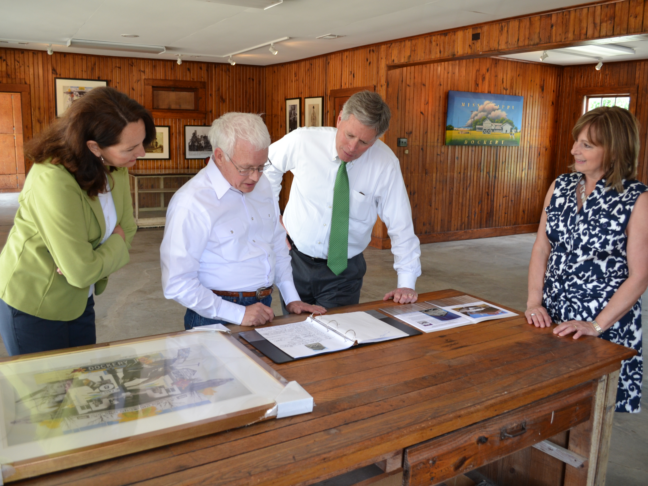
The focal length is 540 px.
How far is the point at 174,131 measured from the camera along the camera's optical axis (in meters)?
10.4

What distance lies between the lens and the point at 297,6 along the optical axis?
560 cm

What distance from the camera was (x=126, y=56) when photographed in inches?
383

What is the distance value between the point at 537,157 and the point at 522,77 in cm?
147

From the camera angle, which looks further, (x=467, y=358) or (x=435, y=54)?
(x=435, y=54)

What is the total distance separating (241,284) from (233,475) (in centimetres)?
103

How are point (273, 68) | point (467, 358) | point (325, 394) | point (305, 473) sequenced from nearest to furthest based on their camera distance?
point (305, 473) < point (325, 394) < point (467, 358) < point (273, 68)

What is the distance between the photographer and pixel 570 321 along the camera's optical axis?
197 centimetres

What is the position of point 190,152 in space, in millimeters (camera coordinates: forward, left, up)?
(10526, 2604, 1757)

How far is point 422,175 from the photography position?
830 centimetres

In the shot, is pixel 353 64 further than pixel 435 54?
Yes

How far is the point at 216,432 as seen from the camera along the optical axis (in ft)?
3.94

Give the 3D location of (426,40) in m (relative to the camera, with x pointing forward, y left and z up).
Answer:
(6.76, -1.30, 2.56)

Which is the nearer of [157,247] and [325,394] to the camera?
[325,394]

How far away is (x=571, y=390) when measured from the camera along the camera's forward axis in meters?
1.67

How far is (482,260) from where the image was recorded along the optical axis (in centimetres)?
738

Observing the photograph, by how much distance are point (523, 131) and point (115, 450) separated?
9389 millimetres

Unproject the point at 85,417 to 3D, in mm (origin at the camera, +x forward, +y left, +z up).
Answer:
(1187, 522, -383)

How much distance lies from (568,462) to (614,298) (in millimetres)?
632

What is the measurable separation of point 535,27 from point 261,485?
5569 millimetres

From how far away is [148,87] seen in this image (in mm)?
10024

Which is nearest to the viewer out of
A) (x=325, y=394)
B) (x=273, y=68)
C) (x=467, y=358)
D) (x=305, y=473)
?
(x=305, y=473)

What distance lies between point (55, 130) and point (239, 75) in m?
9.53
